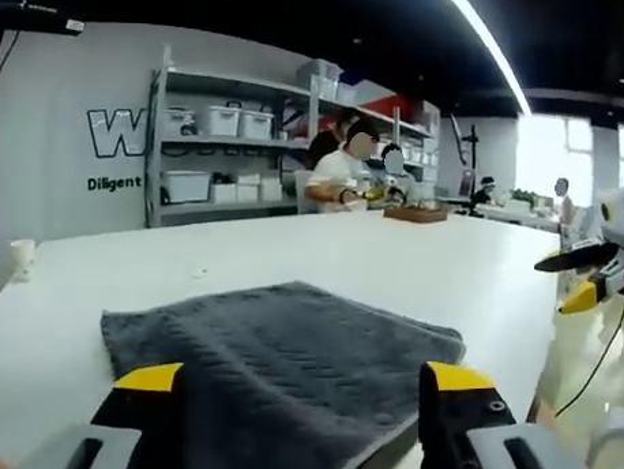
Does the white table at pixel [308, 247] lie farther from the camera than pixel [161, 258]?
yes

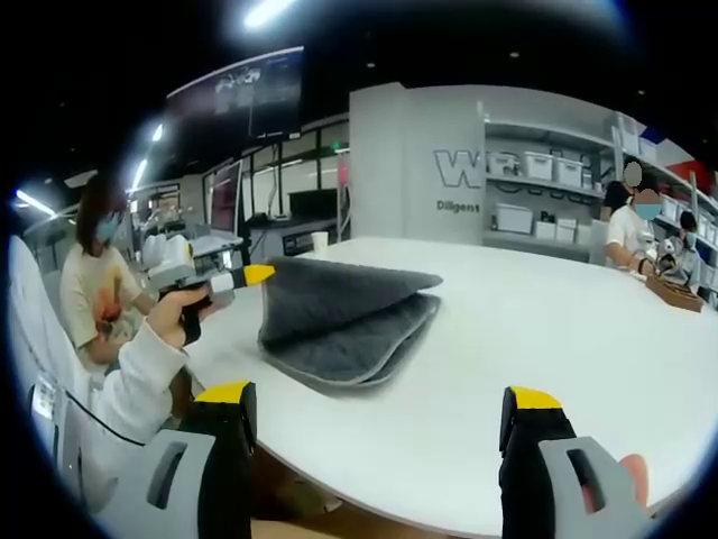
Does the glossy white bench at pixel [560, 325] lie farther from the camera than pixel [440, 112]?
no

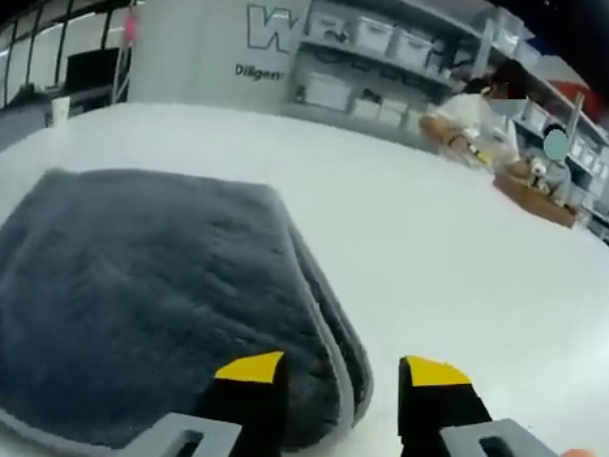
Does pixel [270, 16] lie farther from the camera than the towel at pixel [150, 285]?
yes

